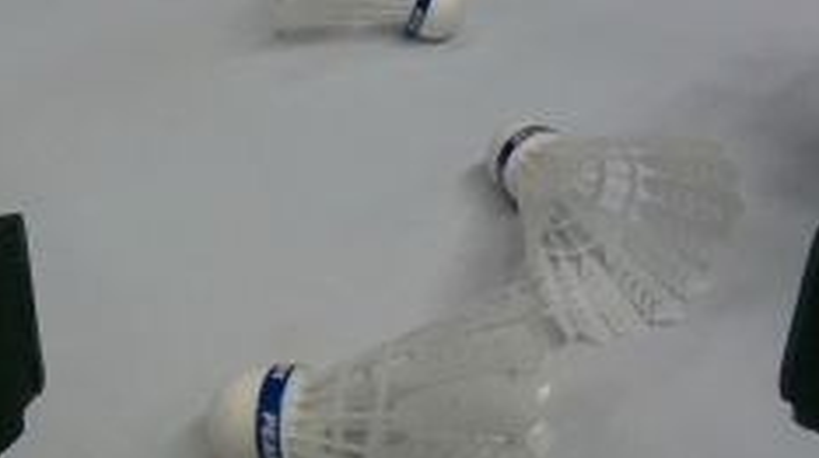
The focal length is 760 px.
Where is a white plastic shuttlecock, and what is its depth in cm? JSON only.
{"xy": [603, 277], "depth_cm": 23.4}
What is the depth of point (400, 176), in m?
0.270
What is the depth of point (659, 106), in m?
0.310
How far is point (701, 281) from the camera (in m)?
0.224
